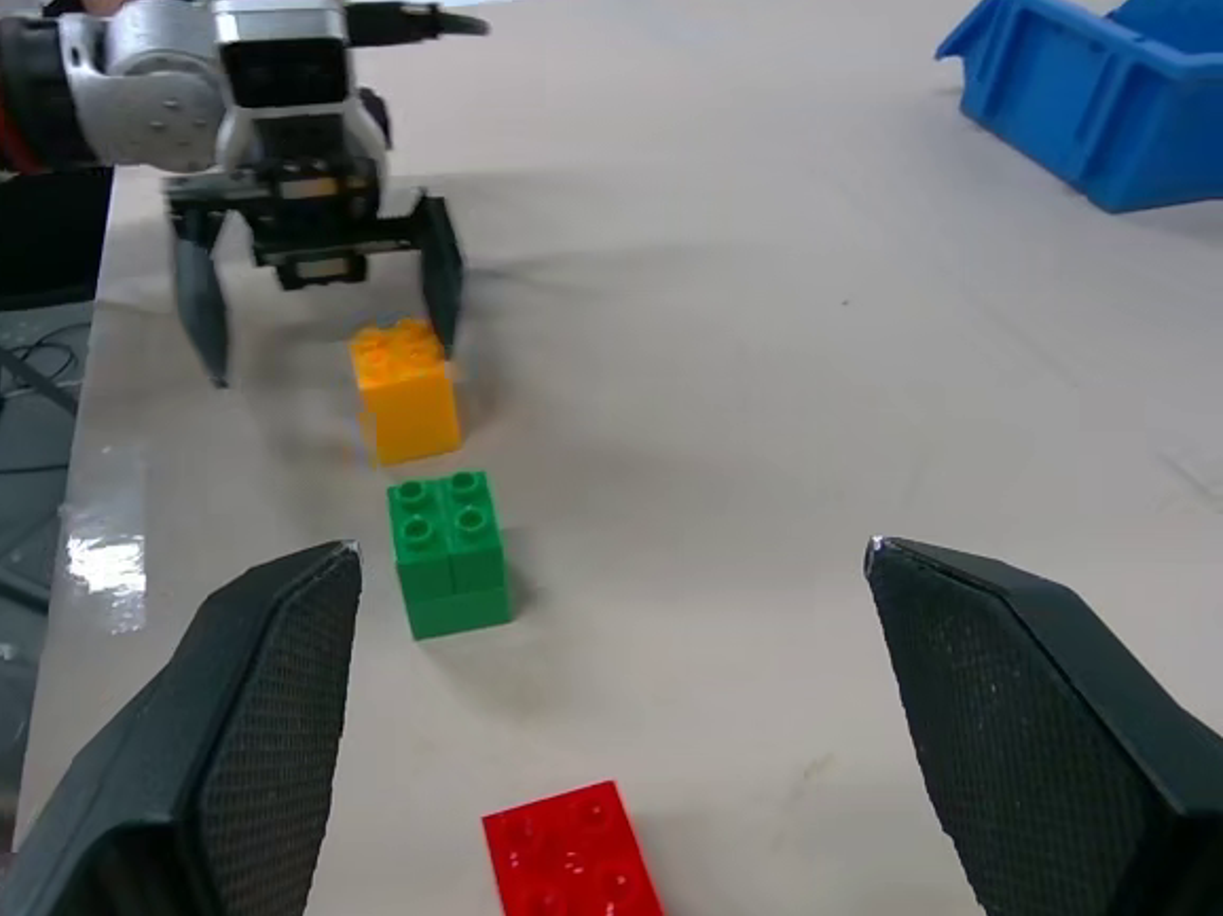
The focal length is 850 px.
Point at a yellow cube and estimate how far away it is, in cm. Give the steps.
Pixel: (403, 369)
Endpoints: (395, 326), (417, 457)
Size in pixels = √((417 − 395)² + (457 − 326)²) = 133 px
True size ≈ 4.7 cm
Distance from the camera = focal length × true size ÷ size in pixels = 850 × 4.7 ÷ 133 = 30.0 cm
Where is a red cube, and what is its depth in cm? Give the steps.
Pixel: (576, 891)
Endpoints: (504, 911), (645, 872)
Size in pixels = √((645 − 504)² + (911 − 872)²) = 146 px
True size ≈ 2.8 cm
Distance from the camera = focal length × true size ÷ size in pixels = 850 × 2.8 ÷ 146 = 16.3 cm
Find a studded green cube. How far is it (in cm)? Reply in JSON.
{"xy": [445, 523], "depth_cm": 23.2}
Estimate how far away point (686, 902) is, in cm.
19.8
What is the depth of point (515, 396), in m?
0.332
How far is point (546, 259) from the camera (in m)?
0.400
